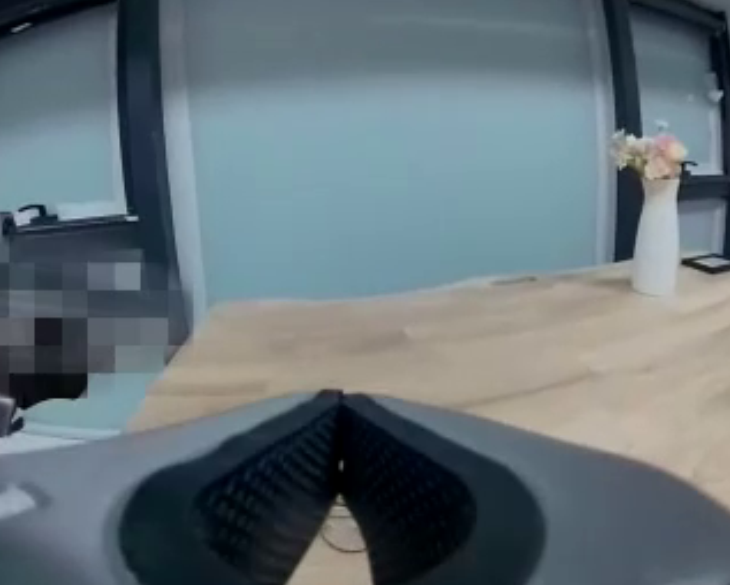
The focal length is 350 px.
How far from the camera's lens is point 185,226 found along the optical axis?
1.015m

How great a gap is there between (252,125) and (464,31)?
0.803 metres

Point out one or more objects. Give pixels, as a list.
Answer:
- glasses [335,521]

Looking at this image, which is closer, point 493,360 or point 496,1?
point 493,360

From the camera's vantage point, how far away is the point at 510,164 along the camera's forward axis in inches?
45.31

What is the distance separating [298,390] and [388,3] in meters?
1.173

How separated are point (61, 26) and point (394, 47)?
1182 millimetres

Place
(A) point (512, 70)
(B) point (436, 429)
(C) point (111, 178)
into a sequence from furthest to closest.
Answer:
(A) point (512, 70) → (C) point (111, 178) → (B) point (436, 429)

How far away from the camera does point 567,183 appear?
1216 millimetres

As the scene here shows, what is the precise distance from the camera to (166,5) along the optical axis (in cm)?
76.6

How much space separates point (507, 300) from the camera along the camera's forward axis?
0.707m

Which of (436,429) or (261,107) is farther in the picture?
(261,107)

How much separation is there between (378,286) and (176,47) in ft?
3.437

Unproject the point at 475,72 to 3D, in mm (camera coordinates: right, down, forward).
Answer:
(399, -739, 1026)

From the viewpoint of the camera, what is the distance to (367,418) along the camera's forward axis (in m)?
0.101

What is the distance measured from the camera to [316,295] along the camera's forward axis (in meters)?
1.174

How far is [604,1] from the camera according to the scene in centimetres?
95.3

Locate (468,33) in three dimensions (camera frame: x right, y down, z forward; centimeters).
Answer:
(38.2, -87.4, 97.7)
